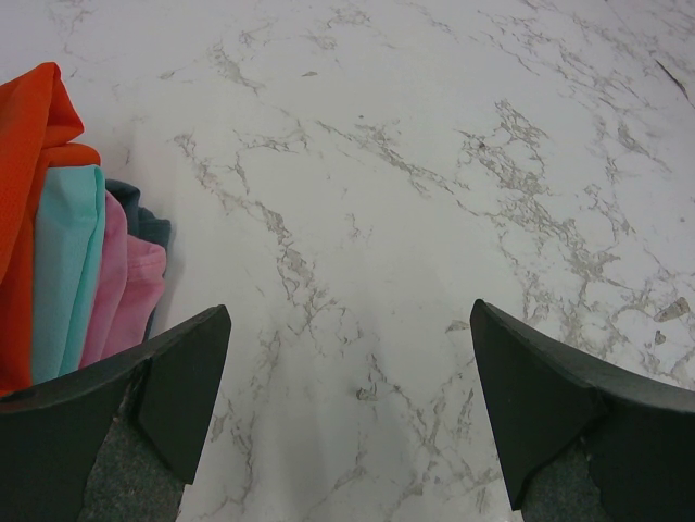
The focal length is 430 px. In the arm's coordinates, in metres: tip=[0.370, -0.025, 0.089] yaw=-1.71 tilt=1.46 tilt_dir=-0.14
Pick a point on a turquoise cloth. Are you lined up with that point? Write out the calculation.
Turquoise cloth: at (71, 216)
Spot straight below the gripper: (349, 383)
Gap right in the image ≈ -0.113 m
Gap up in the image ≈ 0.044 m
Image right, in the arm's axes = (cos(yaw), sin(yaw)) = (cos(-1.71), sin(-1.71)) = (-0.139, -0.990)
Image up, in the arm's axes = (-sin(yaw), cos(yaw)) = (0.990, -0.139)
Move = gap right × image right + gap up × image up = -0.113 × (-0.139, -0.990) + 0.044 × (0.990, -0.139) = (0.059, 0.106) m
New position = tip + move = (0.370, -0.025) + (0.059, 0.106) = (0.429, 0.081) m
Distance to move = √(0.059² + 0.106²) = 0.121 m
Lined up (within 0.02 m)? 0.121 ≥ 0.02, so no
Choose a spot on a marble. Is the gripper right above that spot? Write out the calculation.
Marble: at (365, 168)
Spot straight below the gripper: (349, 383)
Gap right in the image ≈ 0.010 m
Gap up in the image ≈ 0.144 m
Image right, in the arm's axes = (cos(yaw), sin(yaw)) = (cos(-1.71), sin(-1.71)) = (-0.139, -0.990)
Image up, in the arm's axes = (-sin(yaw), cos(yaw)) = (0.990, -0.139)
Move = gap right × image right + gap up × image up = 0.010 × (-0.139, -0.990) + 0.144 × (0.990, -0.139) = (0.141, -0.030) m
New position = tip + move = (0.370, -0.025) + (0.141, -0.030) = (0.511, -0.055) m
Distance to move = √(0.141² + (-0.030)²) = 0.144 m
Lined up (within 0.02 m)? 0.144 ≥ 0.02, so no
